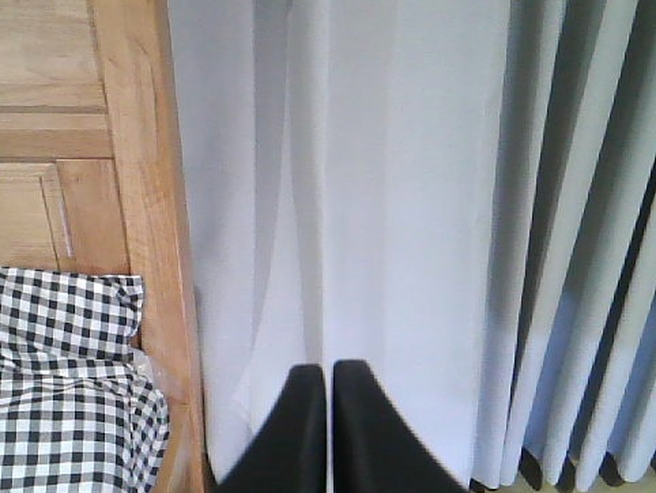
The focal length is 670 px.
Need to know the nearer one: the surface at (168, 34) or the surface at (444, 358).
The surface at (168, 34).

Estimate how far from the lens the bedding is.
About 643 millimetres.

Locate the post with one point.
(147, 217)

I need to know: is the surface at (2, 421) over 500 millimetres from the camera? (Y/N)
Y.

